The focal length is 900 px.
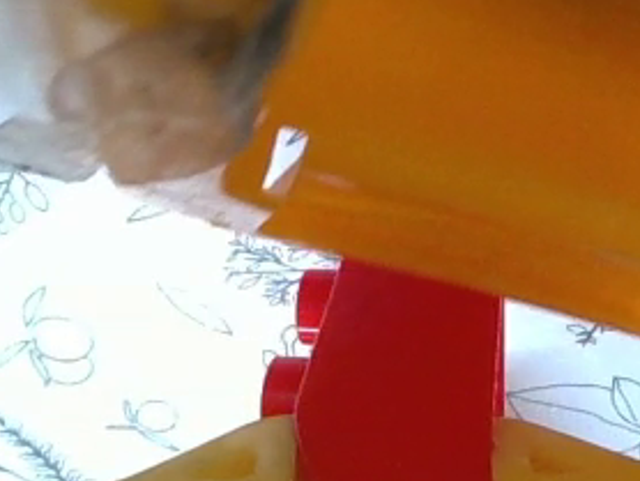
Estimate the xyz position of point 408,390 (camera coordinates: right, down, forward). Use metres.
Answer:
(0.009, 0.014, 0.090)

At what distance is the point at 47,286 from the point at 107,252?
11 millimetres

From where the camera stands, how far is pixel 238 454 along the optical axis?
0.282 ft

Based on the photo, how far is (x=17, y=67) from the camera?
4.57 inches

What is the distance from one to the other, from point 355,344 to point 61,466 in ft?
0.282

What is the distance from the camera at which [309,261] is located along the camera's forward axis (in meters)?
0.135

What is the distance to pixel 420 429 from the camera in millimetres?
87

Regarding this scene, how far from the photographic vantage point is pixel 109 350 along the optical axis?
145mm

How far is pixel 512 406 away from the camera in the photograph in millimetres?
150

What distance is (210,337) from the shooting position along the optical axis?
143mm

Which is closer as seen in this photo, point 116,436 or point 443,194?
point 443,194

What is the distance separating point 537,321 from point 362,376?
0.189 feet

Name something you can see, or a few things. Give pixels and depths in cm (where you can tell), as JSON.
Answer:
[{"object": "orange-yellow container", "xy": [604, 141]}, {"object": "red lego", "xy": [401, 410], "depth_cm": 8.8}]

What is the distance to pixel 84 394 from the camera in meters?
0.151

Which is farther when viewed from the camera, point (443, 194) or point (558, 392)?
point (558, 392)

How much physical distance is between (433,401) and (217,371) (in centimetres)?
6.4

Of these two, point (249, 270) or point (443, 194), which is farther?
point (249, 270)

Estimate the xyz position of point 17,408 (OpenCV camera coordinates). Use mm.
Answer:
(-48, 27, 153)
